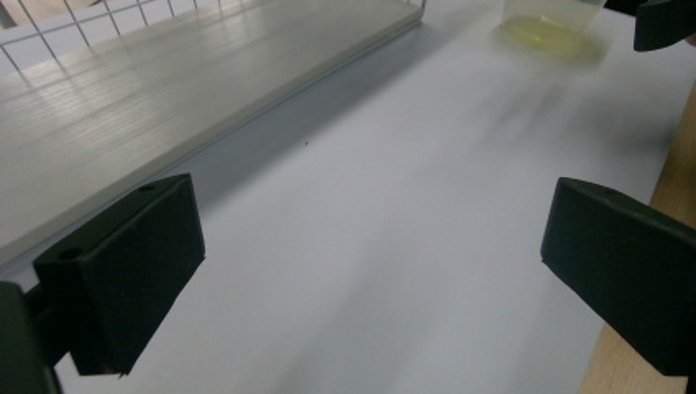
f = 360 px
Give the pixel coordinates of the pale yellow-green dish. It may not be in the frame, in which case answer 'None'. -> (x=549, y=23)
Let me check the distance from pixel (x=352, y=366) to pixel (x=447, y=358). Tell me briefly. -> The real-world distance between pixel (x=352, y=366) and pixel (x=447, y=358) is approximately 4.3 cm.
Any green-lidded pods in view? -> No
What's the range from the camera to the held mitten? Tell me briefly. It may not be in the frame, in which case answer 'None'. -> None
